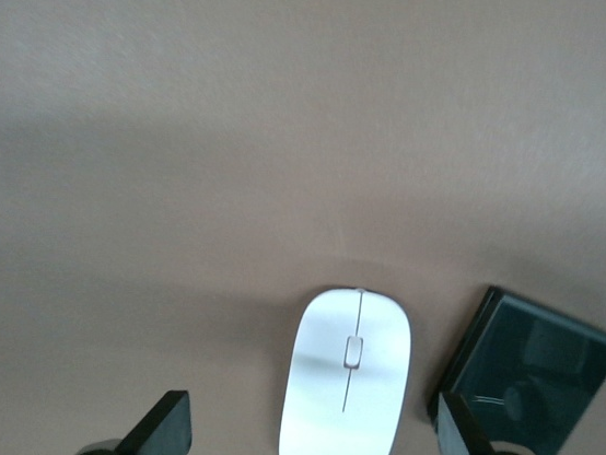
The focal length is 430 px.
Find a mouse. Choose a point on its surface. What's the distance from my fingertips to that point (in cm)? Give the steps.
Where the fingertips would meet: at (314, 418), depth ≈ 16.4 cm
Mouse: at (351, 354), depth ≈ 19.3 cm
Ahead = object depth - fingertip depth = 19.3 - 16.4 = 2.9 cm
Right of the fingertips ≈ 1.5 cm
Down from the fingertips ≈ -1.8 cm
Total distance = √(ahead² + right² + down²) = √(2.9² + 1.5² + (-1.8)²) = 3.7 cm
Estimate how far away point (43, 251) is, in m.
0.203
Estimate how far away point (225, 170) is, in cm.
19.5
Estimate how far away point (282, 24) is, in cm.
18.0
